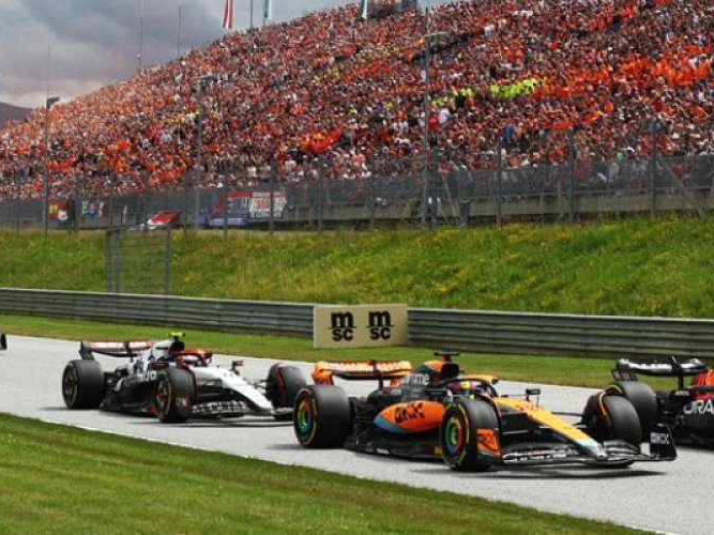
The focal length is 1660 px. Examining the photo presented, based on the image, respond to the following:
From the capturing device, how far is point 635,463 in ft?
44.7

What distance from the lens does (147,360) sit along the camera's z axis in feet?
58.9

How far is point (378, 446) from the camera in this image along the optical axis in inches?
557

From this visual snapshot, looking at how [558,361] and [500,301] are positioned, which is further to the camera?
[500,301]

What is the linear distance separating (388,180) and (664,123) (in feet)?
30.4

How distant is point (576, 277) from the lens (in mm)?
34532

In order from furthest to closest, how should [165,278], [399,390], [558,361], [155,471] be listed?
[165,278]
[558,361]
[399,390]
[155,471]

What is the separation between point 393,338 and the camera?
32.3 meters

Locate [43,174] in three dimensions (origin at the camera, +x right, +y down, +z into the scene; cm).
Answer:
(-1226, -362, 6426)

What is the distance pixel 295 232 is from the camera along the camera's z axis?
44881mm

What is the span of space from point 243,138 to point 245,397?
1520 inches

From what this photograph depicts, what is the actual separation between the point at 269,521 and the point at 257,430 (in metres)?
7.09

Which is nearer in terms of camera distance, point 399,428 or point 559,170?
point 399,428

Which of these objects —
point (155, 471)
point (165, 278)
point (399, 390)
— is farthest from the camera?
point (165, 278)

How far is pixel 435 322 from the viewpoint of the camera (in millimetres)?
31808

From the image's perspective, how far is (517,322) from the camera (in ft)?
97.6

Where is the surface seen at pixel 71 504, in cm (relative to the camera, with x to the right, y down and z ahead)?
(-168, 140, 969)

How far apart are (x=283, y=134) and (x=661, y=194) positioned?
19.9 meters

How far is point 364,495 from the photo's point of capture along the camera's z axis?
1113 centimetres

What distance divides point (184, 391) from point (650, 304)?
54.3ft

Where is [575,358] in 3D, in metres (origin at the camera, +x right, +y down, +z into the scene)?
(3.65, 1.53, 28.01)

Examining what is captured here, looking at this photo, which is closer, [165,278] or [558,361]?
[558,361]

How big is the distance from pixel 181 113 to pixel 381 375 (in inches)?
1924
